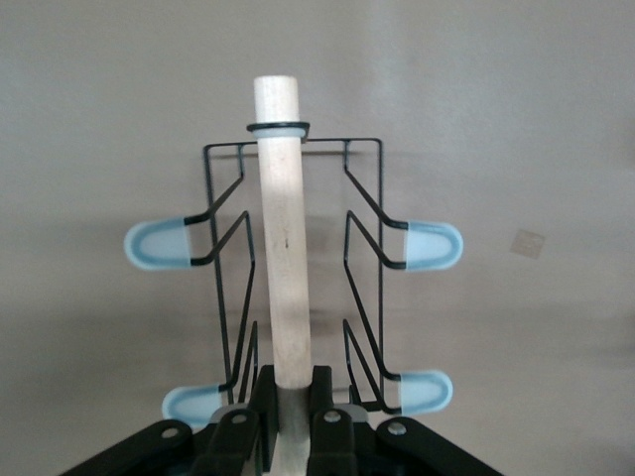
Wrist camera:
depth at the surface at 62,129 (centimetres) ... 32.2
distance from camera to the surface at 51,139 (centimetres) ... 32.3
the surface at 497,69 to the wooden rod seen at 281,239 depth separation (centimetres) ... 20.3
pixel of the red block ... Not in view
